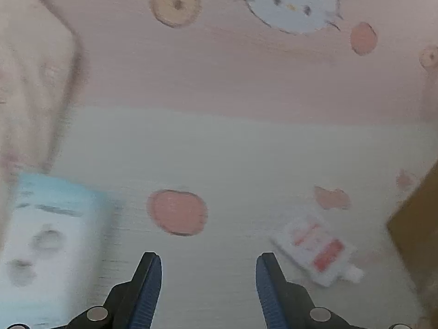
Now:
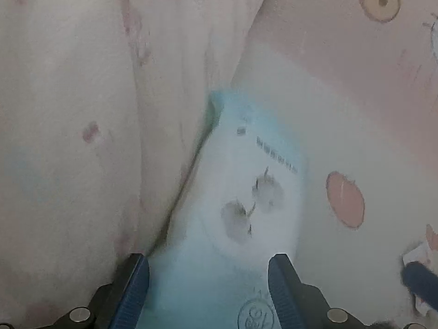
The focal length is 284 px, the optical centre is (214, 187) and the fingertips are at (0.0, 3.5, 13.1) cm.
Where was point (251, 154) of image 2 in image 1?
[33, 217]
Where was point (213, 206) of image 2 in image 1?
[1, 267]
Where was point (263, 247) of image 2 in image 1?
[47, 281]
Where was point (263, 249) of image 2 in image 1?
[47, 286]
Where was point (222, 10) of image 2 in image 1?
[16, 108]
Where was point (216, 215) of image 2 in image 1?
[3, 273]
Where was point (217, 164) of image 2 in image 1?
[9, 233]
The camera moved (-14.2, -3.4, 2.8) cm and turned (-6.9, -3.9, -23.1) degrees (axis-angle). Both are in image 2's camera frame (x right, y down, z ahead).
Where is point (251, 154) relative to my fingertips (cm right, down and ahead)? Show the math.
Same point in image 1: (33, 217)
Lens distortion: too large to triangulate
Depth ~ 16.3 cm
Right of the camera = (x - centre x) * depth / focal length = (251 - 214) * 16.3 / 284 = 2.1 cm
Down from the camera = (y - centre y) * depth / focal length = (154 - 187) * 16.3 / 284 = -1.9 cm
Offset = (right, down, depth) - fingertips = (2.1, -1.9, 16.3) - (0.0, 3.5, 13.1) = (2.1, -5.4, 3.2) cm
Between the fingers? no
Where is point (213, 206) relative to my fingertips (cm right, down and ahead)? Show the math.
Same point in image 1: (1, 267)
Lens distortion: too large to triangulate
Depth ~ 14.2 cm
Right of the camera = (x - centre x) * depth / focal length = (213 - 214) * 14.2 / 284 = 0.0 cm
Down from the camera = (y - centre y) * depth / focal length = (206 - 187) * 14.2 / 284 = 1.0 cm
Offset = (right, down, depth) - fingertips = (0.0, 1.0, 14.2) - (0.0, 3.5, 13.1) = (0.0, -2.5, 1.1) cm
Between the fingers? no
